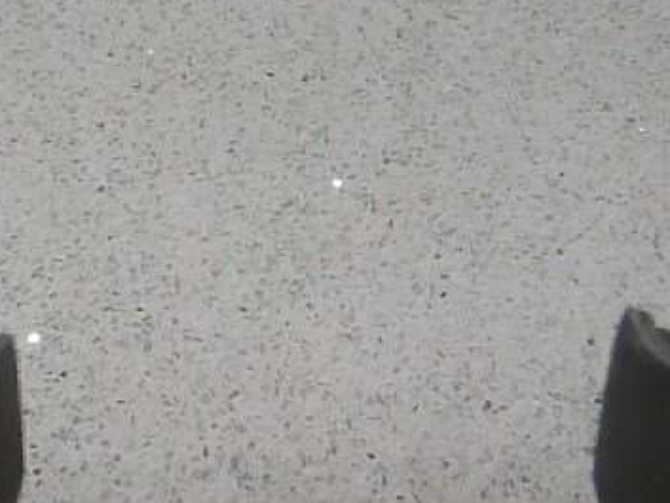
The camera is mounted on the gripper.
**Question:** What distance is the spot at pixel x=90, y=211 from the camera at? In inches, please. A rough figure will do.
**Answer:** about 13 in

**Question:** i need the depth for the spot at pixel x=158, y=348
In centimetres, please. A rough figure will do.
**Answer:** about 30 cm

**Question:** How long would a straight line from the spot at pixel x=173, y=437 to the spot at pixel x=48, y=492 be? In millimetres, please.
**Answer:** about 38 mm

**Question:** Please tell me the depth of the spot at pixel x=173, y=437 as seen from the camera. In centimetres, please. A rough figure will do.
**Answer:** about 28 cm

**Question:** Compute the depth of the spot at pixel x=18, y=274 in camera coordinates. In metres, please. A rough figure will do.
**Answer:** about 0.31 m

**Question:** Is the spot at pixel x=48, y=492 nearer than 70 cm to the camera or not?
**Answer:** yes

